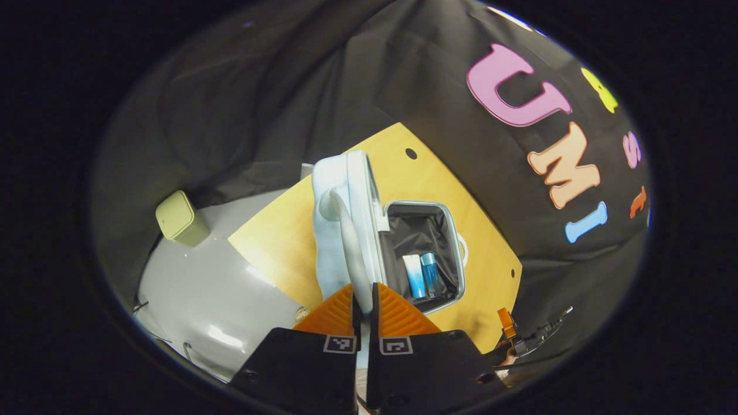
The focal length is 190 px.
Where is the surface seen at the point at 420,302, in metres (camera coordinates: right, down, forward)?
(0.131, 0.272, 0.407)

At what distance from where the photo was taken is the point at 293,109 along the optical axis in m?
0.71

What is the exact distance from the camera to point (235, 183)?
0.83 meters

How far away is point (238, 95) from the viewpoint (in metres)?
0.38

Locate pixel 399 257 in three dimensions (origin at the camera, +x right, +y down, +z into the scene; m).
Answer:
(0.077, 0.143, 0.455)

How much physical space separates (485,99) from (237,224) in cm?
127.9

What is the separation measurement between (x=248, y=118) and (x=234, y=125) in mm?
63

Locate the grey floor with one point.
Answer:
(218, 289)

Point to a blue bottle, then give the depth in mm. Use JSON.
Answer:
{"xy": [430, 274], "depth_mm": 440}

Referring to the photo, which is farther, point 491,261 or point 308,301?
point 491,261

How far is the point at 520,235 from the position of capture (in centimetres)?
69.4

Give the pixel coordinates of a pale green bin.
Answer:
(182, 218)

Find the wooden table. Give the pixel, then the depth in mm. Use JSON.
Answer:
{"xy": [276, 236], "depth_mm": 337}

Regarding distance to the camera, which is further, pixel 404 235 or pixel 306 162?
pixel 306 162

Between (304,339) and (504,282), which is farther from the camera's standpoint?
(504,282)

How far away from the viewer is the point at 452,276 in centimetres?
45.3

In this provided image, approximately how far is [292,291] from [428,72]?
80.9 cm

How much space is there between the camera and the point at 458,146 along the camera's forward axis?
0.64m

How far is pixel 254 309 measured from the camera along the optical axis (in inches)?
27.56

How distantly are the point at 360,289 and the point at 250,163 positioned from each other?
1011 millimetres

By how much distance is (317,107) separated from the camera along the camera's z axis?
2.593 ft
